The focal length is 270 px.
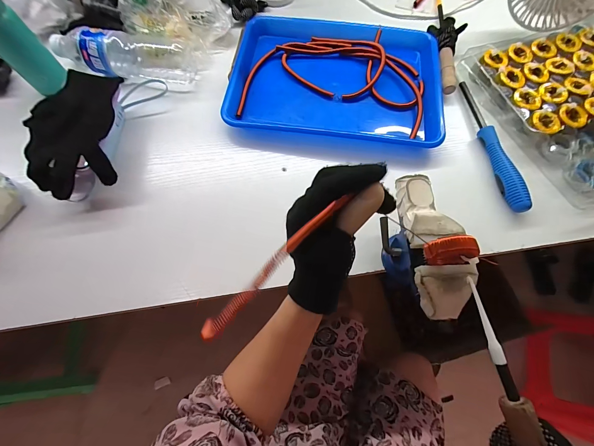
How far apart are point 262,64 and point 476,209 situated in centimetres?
41.3

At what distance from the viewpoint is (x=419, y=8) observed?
0.550 m

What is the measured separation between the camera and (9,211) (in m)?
0.371

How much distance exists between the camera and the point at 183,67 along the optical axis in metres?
0.449

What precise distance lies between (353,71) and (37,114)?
0.482 metres

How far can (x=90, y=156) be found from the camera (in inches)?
14.14

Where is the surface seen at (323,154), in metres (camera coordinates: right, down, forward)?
(0.042, -0.110, 0.435)

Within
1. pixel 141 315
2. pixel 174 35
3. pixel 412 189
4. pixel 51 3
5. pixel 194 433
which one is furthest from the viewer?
pixel 141 315

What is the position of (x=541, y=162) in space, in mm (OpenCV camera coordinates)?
(362, -89, 404)

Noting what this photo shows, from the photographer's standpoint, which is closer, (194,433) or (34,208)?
(194,433)

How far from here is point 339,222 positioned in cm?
21.8

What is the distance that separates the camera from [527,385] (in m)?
0.873

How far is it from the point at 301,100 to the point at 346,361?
49.1 cm

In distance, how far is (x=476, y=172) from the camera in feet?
1.324

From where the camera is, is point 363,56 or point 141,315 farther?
point 141,315

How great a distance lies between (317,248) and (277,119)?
289 millimetres

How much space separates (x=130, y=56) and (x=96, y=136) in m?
0.208

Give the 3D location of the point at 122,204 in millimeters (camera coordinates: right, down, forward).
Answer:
(-259, -27, 405)

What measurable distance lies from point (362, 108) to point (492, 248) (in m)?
0.282

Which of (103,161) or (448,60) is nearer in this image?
(103,161)

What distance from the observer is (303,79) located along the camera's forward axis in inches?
17.91

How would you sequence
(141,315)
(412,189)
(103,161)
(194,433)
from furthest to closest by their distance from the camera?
(141,315)
(103,161)
(412,189)
(194,433)

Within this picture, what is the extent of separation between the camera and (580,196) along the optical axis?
378 mm
